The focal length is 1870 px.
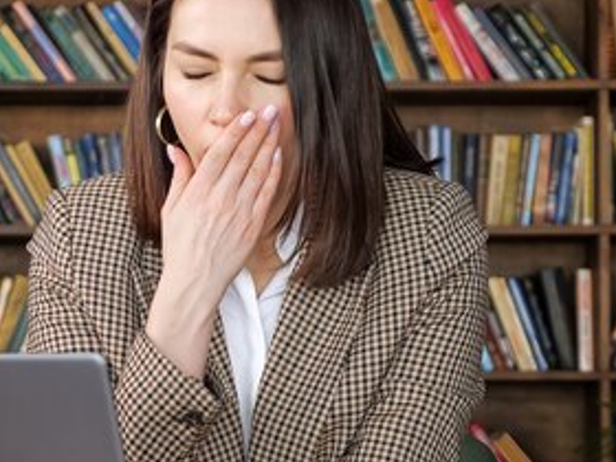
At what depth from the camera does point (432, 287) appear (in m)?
1.83

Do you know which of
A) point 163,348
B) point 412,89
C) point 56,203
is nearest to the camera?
point 163,348

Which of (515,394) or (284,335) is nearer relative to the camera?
(284,335)

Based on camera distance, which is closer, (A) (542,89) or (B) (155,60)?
(B) (155,60)

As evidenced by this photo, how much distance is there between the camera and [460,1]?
13.8ft

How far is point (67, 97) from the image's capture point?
4.09 m

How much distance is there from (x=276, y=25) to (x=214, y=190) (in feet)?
0.65

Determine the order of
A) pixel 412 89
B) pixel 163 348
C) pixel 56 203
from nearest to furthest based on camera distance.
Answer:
pixel 163 348
pixel 56 203
pixel 412 89

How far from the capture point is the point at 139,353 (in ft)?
5.18

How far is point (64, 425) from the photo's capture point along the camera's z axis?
103 centimetres

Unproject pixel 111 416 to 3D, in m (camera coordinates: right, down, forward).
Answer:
(-0.11, 0.10, 1.03)

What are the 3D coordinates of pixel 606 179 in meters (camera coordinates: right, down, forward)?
(0.63, -0.11, 3.96)

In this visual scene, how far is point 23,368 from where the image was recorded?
1.01 meters

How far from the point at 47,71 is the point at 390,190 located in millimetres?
2166

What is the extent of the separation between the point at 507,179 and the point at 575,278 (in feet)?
0.86

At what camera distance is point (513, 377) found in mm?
3938

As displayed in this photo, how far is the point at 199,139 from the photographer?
5.72ft

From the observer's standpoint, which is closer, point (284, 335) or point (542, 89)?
point (284, 335)

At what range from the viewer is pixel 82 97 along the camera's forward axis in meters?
4.08

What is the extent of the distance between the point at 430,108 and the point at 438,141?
0.18m

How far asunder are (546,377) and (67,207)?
2215mm

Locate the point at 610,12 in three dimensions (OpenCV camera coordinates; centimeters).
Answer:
(63, -46, 395)

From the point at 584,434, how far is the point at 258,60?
8.52 feet
